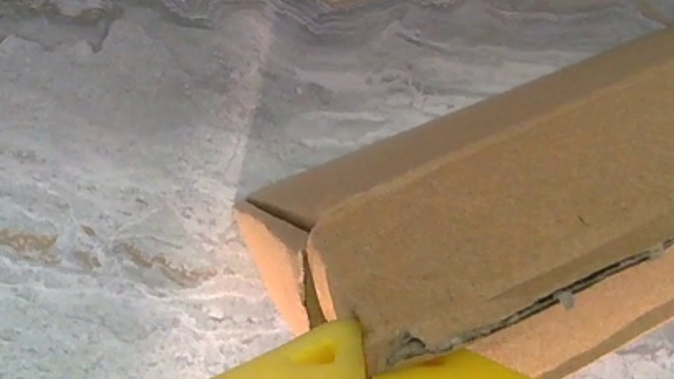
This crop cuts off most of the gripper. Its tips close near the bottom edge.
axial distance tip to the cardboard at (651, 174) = 2.9 centimeters
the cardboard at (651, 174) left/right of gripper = Right
